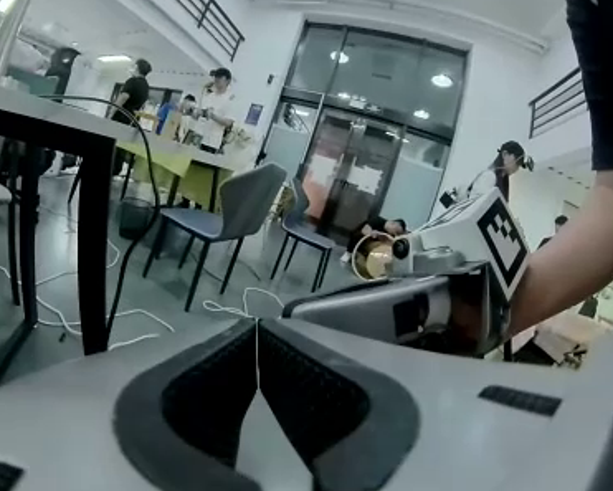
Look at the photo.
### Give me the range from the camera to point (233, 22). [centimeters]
367.7cm or so.

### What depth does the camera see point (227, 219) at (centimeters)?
Around 101.2cm.

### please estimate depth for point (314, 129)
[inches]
Close to 178.2in.

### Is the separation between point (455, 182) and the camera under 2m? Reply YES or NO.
NO.

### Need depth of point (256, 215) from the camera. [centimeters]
I'd estimate 122.1cm.

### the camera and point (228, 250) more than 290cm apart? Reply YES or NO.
NO.

